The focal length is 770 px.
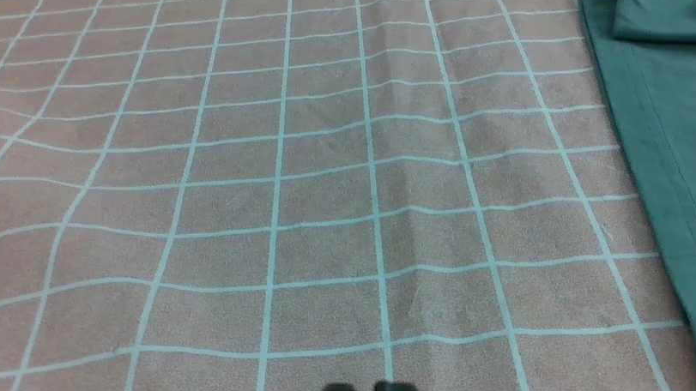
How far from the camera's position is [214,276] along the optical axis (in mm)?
330

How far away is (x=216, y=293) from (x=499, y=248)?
0.121 meters

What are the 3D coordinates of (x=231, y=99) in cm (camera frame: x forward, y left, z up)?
(45.7, 6.8, 5.6)

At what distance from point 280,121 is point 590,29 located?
7.87 inches

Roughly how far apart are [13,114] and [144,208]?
135 mm

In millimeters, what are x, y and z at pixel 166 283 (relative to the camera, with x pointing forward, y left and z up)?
(327, 77, -37)

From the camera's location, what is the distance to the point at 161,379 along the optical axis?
0.283 m

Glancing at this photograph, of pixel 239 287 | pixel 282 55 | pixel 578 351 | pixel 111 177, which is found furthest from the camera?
pixel 282 55

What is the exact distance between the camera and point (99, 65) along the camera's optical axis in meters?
0.507

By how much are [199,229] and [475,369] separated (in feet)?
0.485

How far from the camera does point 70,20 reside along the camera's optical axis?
0.571 meters

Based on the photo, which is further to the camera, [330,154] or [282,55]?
[282,55]

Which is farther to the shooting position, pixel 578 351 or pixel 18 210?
pixel 18 210

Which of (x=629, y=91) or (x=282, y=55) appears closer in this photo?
(x=629, y=91)

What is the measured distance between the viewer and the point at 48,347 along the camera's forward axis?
303 mm

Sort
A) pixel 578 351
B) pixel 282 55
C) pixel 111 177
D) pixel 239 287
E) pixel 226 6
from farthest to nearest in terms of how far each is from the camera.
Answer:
pixel 226 6 → pixel 282 55 → pixel 111 177 → pixel 239 287 → pixel 578 351

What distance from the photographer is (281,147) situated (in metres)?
0.409

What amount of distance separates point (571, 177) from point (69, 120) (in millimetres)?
282

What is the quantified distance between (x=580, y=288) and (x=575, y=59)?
0.194 m

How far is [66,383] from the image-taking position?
0.944ft

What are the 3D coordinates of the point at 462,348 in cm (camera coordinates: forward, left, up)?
(28.6, -4.3, -5.7)

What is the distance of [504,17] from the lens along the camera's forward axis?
1.671 ft

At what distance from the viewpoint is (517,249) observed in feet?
1.072
